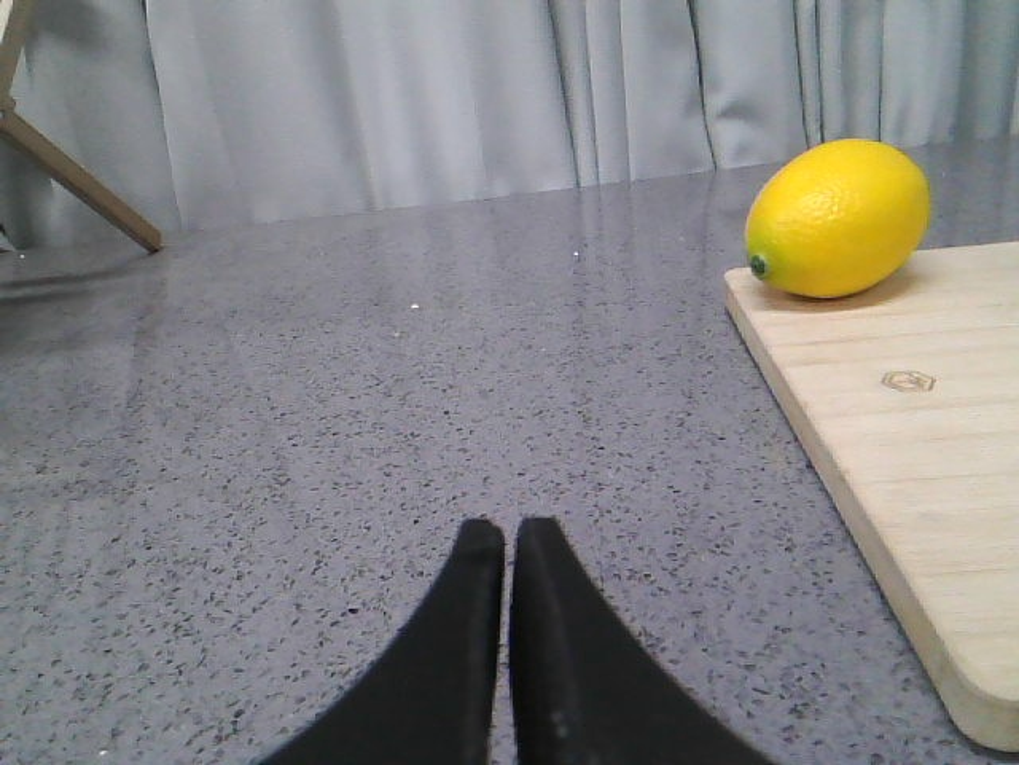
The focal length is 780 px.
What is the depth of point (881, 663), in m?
0.197
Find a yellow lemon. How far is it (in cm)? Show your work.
Position in the image: (839, 215)
Edges: (747, 218), (929, 218)
Size in the image = 929 − 747 = 182 px
Actual size ≈ 7.5 cm
Depth = focal length × actual size ÷ size in the image = 780 × 7.5 ÷ 182 = 32.1 cm
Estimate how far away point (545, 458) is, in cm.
30.3
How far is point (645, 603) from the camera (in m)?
0.226
